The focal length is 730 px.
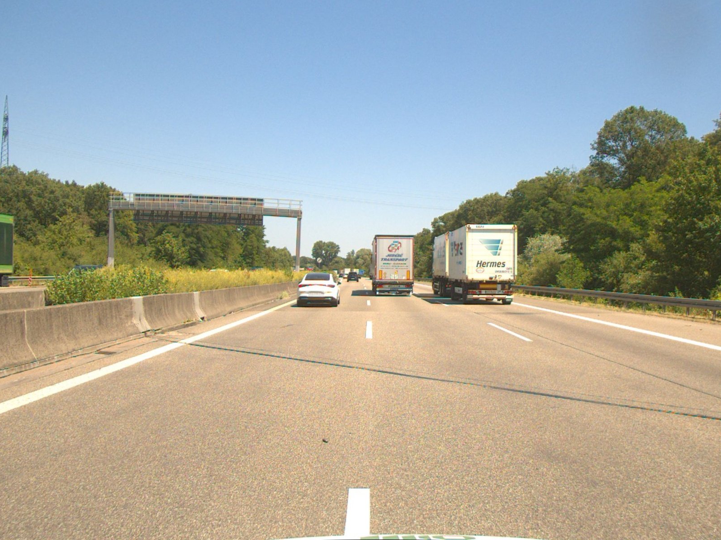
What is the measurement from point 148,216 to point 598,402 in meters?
72.7

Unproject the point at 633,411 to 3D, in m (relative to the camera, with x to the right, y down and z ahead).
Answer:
(3.01, 1.49, 7.96)

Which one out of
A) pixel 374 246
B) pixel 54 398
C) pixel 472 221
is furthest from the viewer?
pixel 374 246

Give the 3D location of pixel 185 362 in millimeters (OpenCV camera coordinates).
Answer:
(-2858, 1443, 11981)

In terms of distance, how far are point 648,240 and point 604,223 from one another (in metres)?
4.67

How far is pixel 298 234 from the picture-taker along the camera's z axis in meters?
74.9

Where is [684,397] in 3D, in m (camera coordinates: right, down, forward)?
(4.03, 1.51, 8.95)

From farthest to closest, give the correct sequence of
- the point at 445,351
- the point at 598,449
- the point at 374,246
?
the point at 374,246 > the point at 445,351 > the point at 598,449

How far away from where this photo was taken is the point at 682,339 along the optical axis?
17.0 meters

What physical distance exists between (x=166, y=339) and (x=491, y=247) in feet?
71.5

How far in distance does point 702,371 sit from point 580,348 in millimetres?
3688

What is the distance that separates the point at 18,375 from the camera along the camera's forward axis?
33.9 feet

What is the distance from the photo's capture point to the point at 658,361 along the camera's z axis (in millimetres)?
12712

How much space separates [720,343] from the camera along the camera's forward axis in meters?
16.3

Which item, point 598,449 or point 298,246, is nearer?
point 598,449

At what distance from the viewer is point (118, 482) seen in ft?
17.4

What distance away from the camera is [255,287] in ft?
115

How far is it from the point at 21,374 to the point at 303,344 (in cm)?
584

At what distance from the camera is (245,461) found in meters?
5.87

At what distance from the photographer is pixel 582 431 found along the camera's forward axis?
6995 mm

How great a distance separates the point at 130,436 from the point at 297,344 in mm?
8395

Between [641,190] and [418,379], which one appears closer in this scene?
[418,379]

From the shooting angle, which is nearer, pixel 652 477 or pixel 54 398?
pixel 652 477
